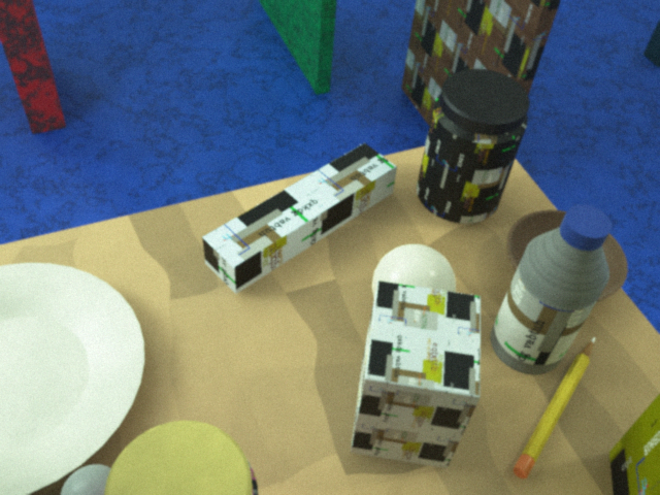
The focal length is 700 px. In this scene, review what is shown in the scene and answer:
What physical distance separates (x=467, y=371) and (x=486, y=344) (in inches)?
5.77

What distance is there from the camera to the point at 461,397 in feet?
1.38

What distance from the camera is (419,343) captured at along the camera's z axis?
0.44 metres

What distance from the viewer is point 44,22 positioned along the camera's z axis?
2053 mm

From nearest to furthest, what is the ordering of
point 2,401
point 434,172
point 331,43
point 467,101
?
1. point 2,401
2. point 467,101
3. point 434,172
4. point 331,43

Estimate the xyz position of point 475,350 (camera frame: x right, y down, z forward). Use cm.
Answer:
(9.2, 6.5, 43.9)

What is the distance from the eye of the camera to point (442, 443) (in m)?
0.47

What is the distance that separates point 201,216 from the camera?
64.1cm

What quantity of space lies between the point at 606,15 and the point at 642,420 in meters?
2.12

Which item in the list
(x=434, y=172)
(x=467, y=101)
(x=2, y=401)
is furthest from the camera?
(x=434, y=172)

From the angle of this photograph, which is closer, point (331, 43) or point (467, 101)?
point (467, 101)

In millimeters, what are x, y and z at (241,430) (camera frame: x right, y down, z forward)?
(-64, 133, 507)

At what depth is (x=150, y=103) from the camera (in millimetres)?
1841

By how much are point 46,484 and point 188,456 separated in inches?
6.11

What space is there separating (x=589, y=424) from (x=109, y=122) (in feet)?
5.04

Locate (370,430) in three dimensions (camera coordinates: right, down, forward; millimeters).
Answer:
(27, 123, 471)

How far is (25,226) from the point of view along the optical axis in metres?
1.54

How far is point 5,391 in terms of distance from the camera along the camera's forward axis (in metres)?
0.51

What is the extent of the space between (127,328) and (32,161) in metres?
1.29

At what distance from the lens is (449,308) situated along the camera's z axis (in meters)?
0.46

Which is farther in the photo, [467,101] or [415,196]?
[415,196]

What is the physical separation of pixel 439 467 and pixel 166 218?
12.73 inches

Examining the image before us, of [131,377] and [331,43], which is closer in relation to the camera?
[131,377]
